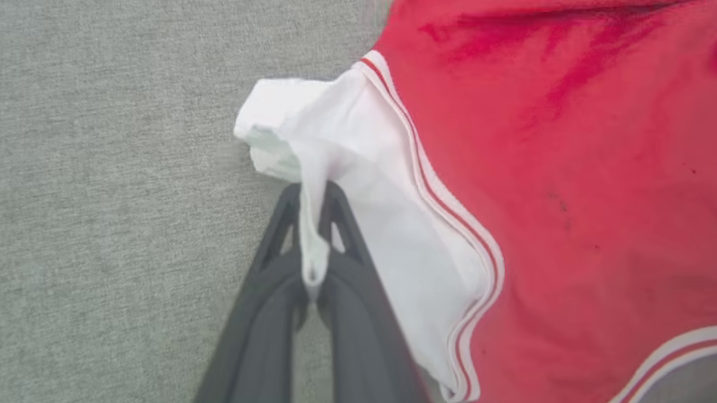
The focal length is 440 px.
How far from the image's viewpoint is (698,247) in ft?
0.713

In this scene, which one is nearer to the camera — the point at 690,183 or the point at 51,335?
the point at 51,335

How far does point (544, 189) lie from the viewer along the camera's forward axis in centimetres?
20.9

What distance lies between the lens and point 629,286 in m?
0.202

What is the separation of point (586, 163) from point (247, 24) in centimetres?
18.0

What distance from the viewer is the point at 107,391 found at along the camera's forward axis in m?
0.160

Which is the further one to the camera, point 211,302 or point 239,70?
point 239,70

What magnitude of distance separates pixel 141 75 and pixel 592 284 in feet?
0.725

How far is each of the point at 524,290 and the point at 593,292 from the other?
32mm

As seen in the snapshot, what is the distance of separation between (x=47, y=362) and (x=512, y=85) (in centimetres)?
23.8

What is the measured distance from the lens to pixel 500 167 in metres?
0.209

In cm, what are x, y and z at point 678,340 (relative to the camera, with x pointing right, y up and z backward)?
(14.1, -6.1, -20.4)

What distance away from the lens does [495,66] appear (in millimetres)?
229

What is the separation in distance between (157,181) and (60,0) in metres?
0.110

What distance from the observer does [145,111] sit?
18.8 centimetres

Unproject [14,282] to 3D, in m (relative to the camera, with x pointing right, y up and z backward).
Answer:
(-0.131, -0.031, -0.160)

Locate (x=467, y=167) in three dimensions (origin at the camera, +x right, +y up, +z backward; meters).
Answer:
(0.050, 0.016, -0.205)

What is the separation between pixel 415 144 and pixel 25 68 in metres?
0.180

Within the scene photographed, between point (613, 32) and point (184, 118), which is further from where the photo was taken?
point (613, 32)

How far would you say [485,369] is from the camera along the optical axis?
18.3cm

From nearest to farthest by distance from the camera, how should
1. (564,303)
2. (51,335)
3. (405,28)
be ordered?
(51,335) < (564,303) < (405,28)

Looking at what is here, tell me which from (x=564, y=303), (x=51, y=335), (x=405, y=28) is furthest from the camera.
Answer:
(x=405, y=28)

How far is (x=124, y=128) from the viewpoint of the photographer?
0.184 metres
